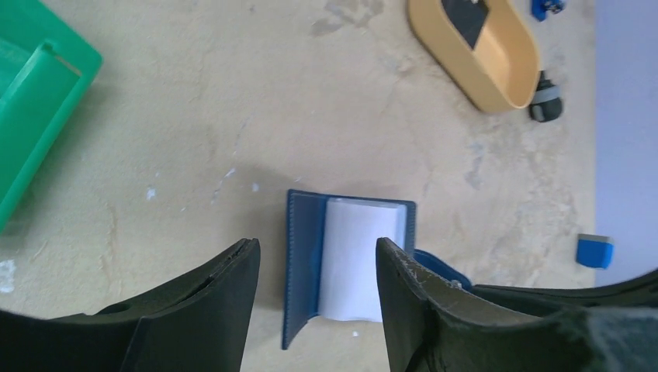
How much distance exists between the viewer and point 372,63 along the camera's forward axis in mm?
317

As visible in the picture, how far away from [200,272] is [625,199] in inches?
28.02

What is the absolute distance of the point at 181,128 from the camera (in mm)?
227

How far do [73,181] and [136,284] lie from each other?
73 millimetres

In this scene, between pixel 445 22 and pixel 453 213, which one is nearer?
pixel 445 22

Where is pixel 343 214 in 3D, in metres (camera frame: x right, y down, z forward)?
(0.008, 0.020, 0.270)

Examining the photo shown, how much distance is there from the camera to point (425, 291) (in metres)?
0.09

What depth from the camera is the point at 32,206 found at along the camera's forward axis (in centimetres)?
18.6

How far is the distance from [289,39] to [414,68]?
143 millimetres

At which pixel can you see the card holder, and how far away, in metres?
(303, 256), 0.248 metres

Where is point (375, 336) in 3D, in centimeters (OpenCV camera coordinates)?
(3.9, 14.2, 31.9)

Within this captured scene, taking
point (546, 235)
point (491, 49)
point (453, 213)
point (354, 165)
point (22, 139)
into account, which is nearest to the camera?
point (22, 139)

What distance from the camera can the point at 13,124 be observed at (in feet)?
0.49

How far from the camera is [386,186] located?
0.33 metres

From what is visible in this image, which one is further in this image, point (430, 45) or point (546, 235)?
point (546, 235)

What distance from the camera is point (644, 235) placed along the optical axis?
0.55m

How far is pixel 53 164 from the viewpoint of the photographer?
190 mm

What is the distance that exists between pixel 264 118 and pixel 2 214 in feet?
0.52
